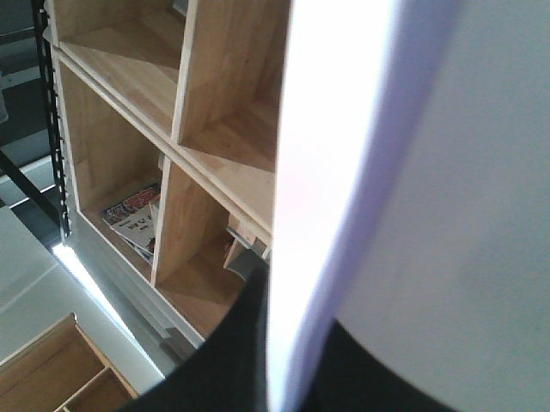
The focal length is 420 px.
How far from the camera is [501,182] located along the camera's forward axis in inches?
13.46

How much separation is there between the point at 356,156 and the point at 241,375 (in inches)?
1.56

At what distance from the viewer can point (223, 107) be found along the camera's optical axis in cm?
78.0

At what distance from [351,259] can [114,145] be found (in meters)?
1.177

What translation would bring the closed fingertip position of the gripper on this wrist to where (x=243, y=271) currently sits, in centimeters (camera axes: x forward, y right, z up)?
(98.8, -7.9, -17.9)

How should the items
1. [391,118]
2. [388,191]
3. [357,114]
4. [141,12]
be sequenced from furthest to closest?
[141,12] > [388,191] > [391,118] > [357,114]

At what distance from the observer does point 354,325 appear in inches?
17.40

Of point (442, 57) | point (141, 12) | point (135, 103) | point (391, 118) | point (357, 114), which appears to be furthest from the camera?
point (141, 12)

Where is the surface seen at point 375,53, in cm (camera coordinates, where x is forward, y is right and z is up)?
(6.3, 1.5, 2.0)

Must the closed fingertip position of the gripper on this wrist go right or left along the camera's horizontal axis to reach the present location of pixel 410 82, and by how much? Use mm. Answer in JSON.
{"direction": "right", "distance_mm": 41}

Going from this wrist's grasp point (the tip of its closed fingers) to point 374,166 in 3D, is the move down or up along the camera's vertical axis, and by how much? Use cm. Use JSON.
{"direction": "up", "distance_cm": 3.5}

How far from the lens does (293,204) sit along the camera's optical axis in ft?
0.245

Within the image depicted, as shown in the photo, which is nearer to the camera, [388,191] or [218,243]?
[388,191]

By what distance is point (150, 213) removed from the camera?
124.9 cm

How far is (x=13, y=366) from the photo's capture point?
1.555 metres

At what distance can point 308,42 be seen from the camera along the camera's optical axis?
6.9 cm

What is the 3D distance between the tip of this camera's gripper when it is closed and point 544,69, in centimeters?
26.2

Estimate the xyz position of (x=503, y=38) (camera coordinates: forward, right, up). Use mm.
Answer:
(294, 156, 105)

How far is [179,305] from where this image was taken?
3.759 ft

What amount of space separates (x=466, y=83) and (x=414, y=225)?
4.91 inches

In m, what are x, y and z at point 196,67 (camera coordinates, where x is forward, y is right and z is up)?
(0.637, -0.115, 0.185)

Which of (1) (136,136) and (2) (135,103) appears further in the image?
(1) (136,136)

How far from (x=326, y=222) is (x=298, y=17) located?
0.034 metres

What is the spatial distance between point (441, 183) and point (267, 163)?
444 mm

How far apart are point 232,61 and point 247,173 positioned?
0.190m

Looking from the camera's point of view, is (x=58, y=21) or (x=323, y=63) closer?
(x=323, y=63)

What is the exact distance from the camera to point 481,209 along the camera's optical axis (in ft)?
1.169
